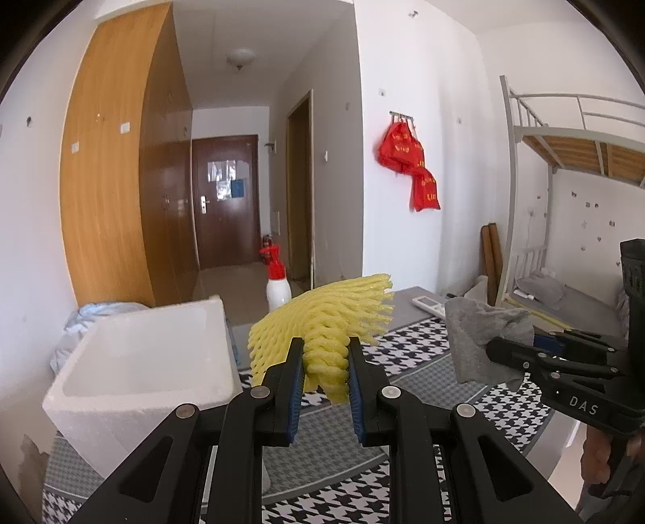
Q: Find the distance between the surface at (190, 96) and the camera.
A: 2.23 m
Q: Need depth of the surface at (492, 152) from the camera.
A: 1.76 m
Q: distance camera the surface at (142, 351)
A: 0.23 m
Q: The surface at (192, 257) or the surface at (354, 105), which one's closer?
A: the surface at (354, 105)
Q: closer one? the surface at (457, 275) / the surface at (416, 197)
A: the surface at (416, 197)
